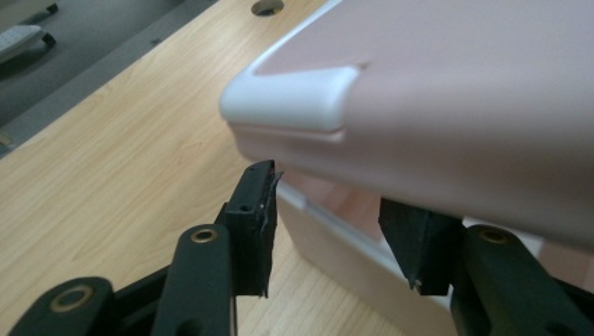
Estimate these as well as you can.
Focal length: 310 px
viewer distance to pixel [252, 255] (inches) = 3.0
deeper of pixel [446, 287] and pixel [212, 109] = pixel [212, 109]
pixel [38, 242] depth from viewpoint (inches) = 11.1
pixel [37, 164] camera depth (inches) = 13.2
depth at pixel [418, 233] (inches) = 3.1
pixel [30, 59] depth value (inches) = 58.1
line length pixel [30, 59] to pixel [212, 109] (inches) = 67.6
